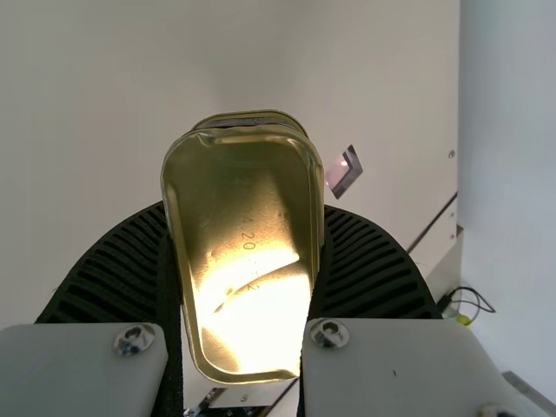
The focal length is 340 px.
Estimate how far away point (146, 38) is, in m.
0.202
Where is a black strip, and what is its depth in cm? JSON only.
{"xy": [421, 234], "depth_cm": 73.1}
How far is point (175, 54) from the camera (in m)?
0.217
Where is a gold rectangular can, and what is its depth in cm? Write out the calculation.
Position in the image: (244, 180)
Endpoints: (175, 254), (323, 241)
Size in pixels = sqrt((323 - 175)**2 + (254 - 241)**2) = 149 px
Physical size ~ 4.6 cm
Distance from the camera = focal length * physical size / size in pixels = 340 * 4.6 / 149 = 10.5 cm
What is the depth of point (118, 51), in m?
0.196
